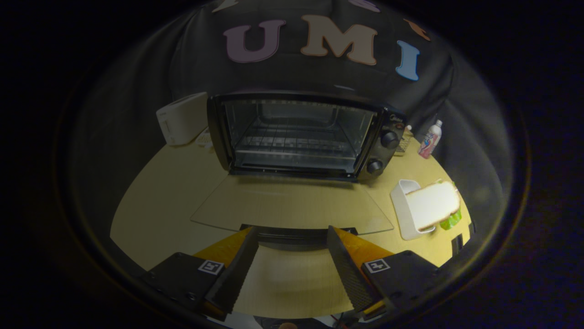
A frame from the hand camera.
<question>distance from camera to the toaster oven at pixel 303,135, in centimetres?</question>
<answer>37.9</answer>
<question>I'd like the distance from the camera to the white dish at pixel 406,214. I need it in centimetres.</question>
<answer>21.0</answer>
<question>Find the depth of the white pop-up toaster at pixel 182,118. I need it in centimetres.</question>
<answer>32.1</answer>
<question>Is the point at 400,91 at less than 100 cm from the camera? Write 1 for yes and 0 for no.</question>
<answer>1</answer>
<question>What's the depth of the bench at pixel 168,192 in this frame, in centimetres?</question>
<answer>24.5</answer>
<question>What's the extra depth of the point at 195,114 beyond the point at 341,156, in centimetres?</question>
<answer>6.3</answer>
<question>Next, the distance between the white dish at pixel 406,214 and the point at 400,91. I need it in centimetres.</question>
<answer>73.7</answer>
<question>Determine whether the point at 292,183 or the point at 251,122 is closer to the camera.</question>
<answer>point at 292,183</answer>
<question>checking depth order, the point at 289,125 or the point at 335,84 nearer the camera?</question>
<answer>point at 289,125</answer>
